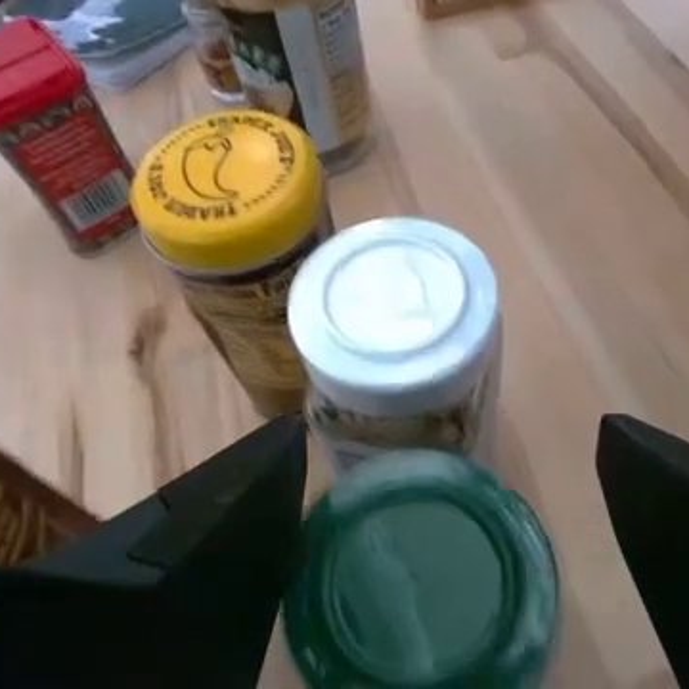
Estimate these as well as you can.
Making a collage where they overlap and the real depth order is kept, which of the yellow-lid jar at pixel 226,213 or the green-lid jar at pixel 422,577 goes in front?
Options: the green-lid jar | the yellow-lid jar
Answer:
the green-lid jar
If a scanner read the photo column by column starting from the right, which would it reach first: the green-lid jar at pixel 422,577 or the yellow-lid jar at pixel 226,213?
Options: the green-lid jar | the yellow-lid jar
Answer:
the green-lid jar
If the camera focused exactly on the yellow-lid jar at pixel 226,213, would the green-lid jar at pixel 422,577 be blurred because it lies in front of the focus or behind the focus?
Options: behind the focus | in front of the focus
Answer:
in front of the focus
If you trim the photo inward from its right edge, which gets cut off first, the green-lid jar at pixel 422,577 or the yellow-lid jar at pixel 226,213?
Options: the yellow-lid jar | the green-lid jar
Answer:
the green-lid jar
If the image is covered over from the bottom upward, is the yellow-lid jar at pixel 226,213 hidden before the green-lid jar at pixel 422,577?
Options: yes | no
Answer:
no
